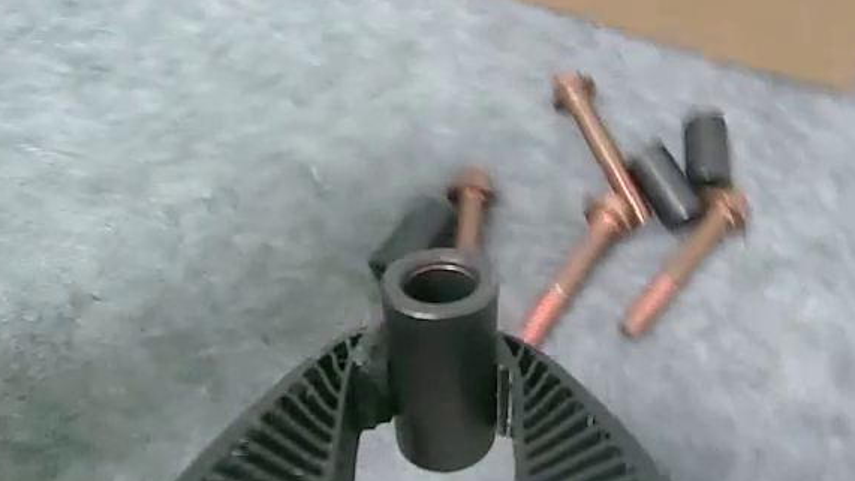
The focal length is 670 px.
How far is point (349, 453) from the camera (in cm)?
10.6
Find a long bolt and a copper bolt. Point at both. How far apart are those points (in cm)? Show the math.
Long bolt: pixel (608, 216), depth ≈ 26.3 cm
Copper bolt: pixel (725, 216), depth ≈ 26.9 cm
Gap in the image plane ≈ 4.7 cm
Depth gap = 26.9 - 26.3 = 0.6 cm
Distance = √(gap in the image plane² + depth gap²) = √(4.7² + 0.6²) = 4.7 cm
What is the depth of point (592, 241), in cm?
26.0
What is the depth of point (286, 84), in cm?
30.0
